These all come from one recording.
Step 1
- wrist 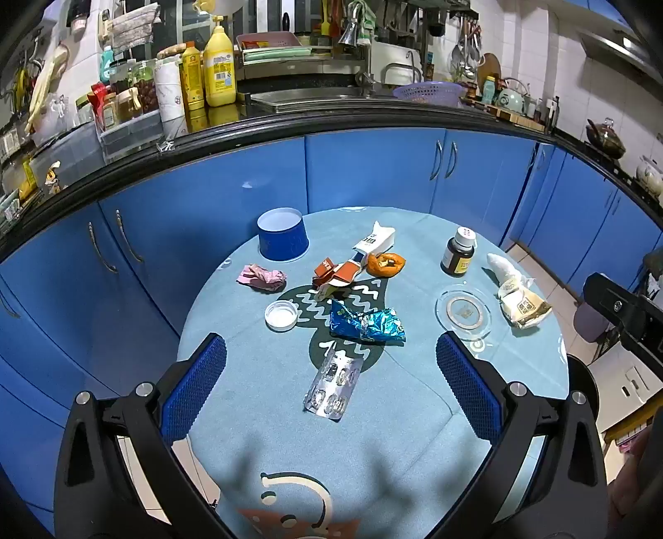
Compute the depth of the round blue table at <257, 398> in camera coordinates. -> Depth: 231 mm.
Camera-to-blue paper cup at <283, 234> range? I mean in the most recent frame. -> Maybe 359 mm.
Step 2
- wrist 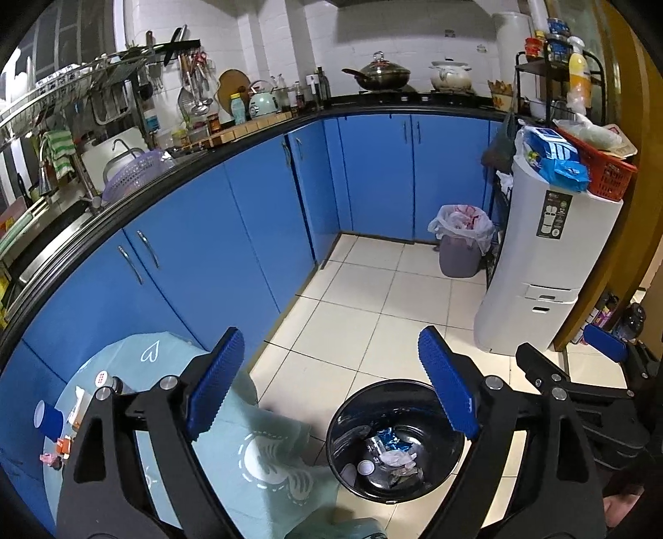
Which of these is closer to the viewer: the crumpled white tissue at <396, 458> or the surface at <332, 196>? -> The crumpled white tissue at <396, 458> is closest.
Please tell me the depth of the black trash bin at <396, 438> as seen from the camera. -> The camera is 491 mm from the black trash bin at <396, 438>.
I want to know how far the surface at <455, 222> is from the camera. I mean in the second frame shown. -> It's roughly 1066 mm from the lens.
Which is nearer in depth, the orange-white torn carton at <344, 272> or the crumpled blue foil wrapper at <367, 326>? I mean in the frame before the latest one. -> The crumpled blue foil wrapper is closer to the camera.
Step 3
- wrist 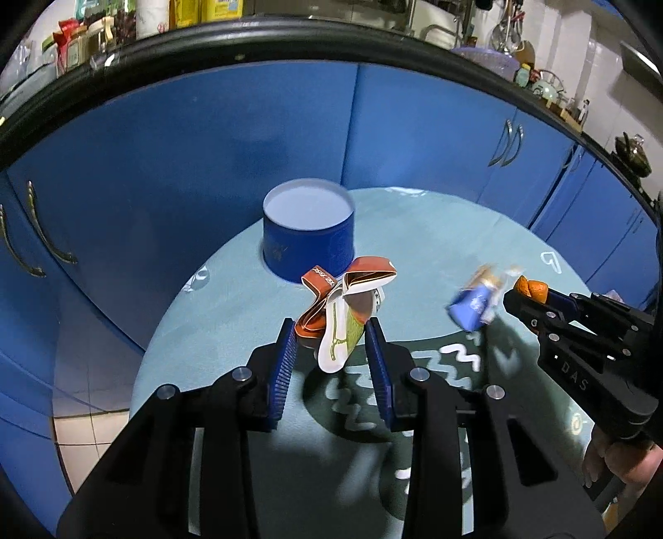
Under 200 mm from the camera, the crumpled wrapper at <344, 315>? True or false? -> True
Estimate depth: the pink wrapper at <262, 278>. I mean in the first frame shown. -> Somewhere near 323 mm.
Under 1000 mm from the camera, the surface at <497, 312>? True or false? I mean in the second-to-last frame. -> True
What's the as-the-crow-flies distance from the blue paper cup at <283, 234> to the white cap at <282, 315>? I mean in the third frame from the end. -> My estimate is 118 mm.
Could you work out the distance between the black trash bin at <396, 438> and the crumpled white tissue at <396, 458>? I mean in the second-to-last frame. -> That's roughly 54 mm.
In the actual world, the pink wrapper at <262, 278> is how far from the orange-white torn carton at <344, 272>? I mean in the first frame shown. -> It comes to 106 mm.
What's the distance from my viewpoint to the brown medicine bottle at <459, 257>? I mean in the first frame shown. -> 338 mm, roughly.
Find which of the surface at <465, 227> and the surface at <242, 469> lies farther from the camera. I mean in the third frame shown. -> The surface at <465, 227>, it's more distant.
